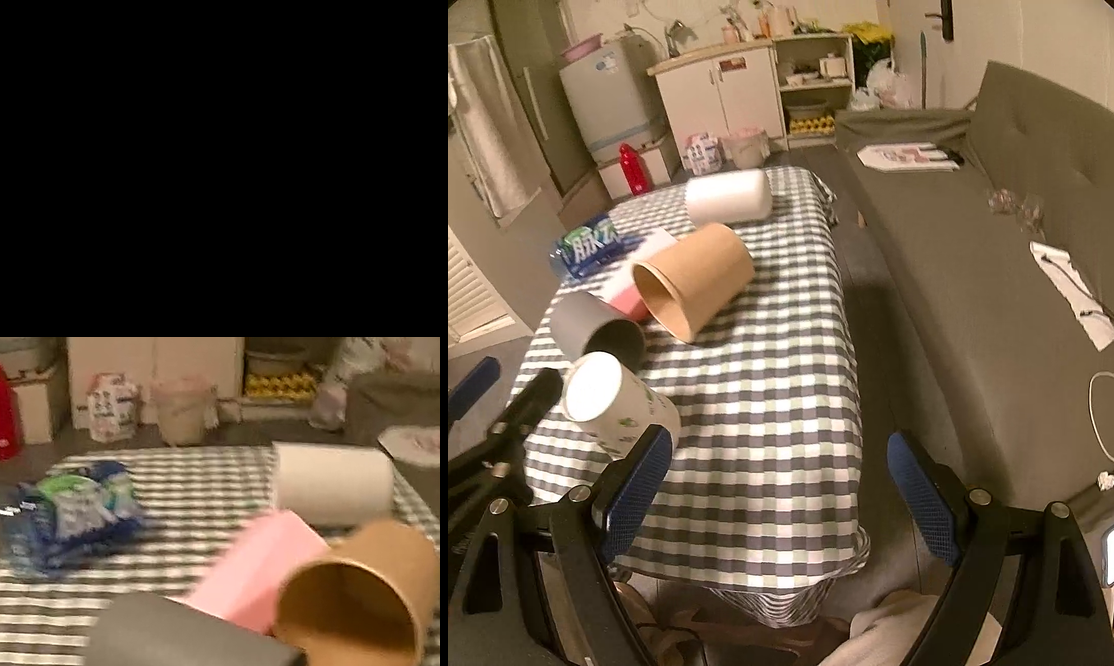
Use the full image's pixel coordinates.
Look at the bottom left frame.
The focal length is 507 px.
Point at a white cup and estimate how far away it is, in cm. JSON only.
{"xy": [336, 483], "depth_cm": 40.5}
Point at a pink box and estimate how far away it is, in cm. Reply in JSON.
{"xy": [257, 577], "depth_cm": 29.0}
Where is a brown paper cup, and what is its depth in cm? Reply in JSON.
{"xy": [360, 610], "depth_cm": 34.5}
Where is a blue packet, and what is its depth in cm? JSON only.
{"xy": [72, 516], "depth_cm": 34.7}
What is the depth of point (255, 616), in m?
0.28
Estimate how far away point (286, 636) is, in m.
0.29
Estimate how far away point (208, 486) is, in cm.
49.8
